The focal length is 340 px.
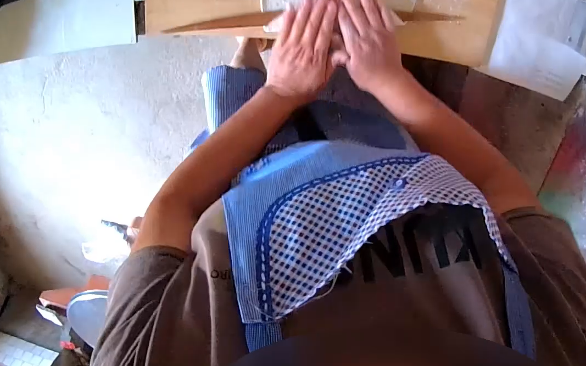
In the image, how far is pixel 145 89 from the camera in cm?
129.5

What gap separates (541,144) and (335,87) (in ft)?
1.801

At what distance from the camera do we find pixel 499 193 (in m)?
0.325

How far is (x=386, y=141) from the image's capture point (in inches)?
21.59

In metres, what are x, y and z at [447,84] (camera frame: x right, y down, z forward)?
(0.600, -0.382, 1.188)

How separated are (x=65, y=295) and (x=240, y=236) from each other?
1.863 metres

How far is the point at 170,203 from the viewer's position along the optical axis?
1.130ft

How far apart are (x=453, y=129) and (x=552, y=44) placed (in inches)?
15.71

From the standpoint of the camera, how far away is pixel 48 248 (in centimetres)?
194.0

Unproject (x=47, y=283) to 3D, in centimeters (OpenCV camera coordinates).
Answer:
(-209.3, 88.0, 222.7)

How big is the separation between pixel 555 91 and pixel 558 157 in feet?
0.560

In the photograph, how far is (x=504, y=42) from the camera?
0.485m

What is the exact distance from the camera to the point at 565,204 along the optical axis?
0.597 m

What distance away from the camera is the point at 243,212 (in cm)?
25.4

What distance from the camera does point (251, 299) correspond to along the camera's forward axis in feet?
0.658

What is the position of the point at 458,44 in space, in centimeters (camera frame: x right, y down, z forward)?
(27.0, -22.7, 47.6)
